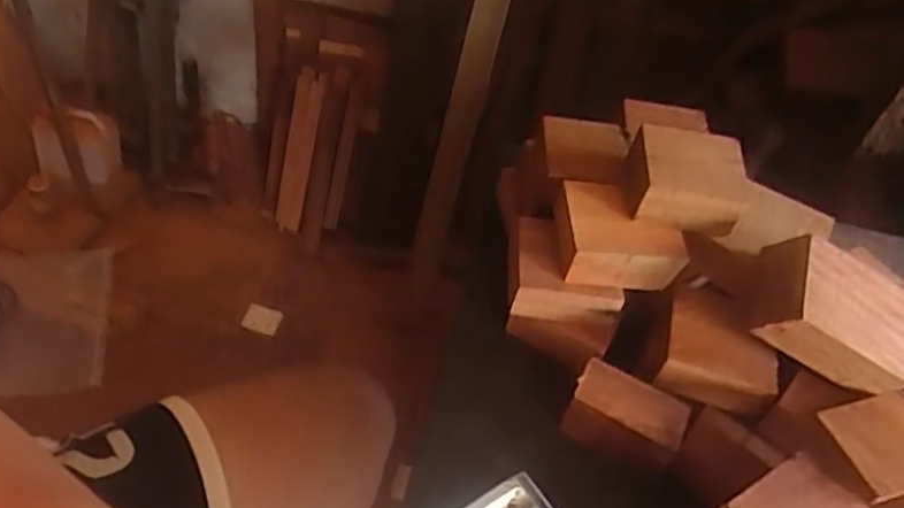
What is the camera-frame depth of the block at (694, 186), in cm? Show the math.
Edge pixels: (624, 179), (748, 180)
Real size across the line of sight ~ 6.8 cm
Size in pixels = sqrt((748 - 624)**2 + (180 - 179)**2) = 124 px
Focal length ~ 720 px
Depth = focal length * real size / size in pixels = 720 * 6.8 / 124 = 39.5 cm
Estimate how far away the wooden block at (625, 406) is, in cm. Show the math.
Edge pixels: (573, 392), (680, 446)
Real size across the line of sight ~ 6.3 cm
Size in pixels = sqrt((680 - 573)**2 + (446 - 392)**2) = 120 px
Depth = focal length * real size / size in pixels = 720 * 6.3 / 120 = 37.8 cm
